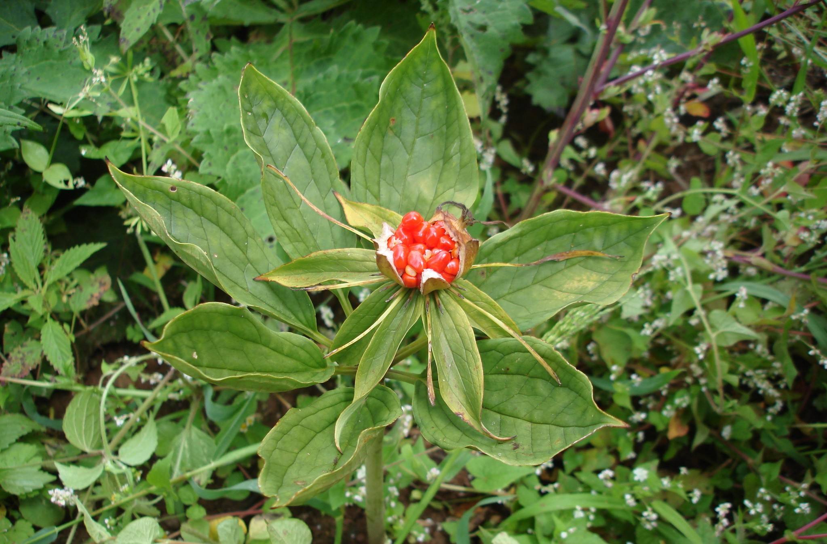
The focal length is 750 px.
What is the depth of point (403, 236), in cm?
33.4
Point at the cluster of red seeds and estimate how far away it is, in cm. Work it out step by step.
Pixel: (423, 250)
Edge pixels: (397, 229), (456, 276)
Apparent size = √((456 − 397)² + (276 − 229)²) = 75 px
True size ≈ 3.3 cm
Depth = focal length × true size / apparent size = 750 × 3.3 / 75 = 33.0 cm
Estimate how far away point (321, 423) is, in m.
0.35
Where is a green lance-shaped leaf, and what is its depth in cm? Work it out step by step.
Pixel: (519, 406)
Edge pixels: (415, 415), (619, 420)
Apparent size = √((619 − 415)² + (420 − 415)²) = 204 px
True size ≈ 9.2 cm
Depth = focal length × true size / apparent size = 750 × 9.2 / 204 = 33.8 cm
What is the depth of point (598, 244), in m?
0.35
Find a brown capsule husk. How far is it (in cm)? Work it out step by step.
Pixel: (428, 274)
Edge pixels: (376, 263), (479, 242)
Apparent size = √((479 − 376)² + (263 − 242)²) = 105 px
True size ≈ 4.6 cm
Depth = focal length × true size / apparent size = 750 × 4.6 / 105 = 32.9 cm
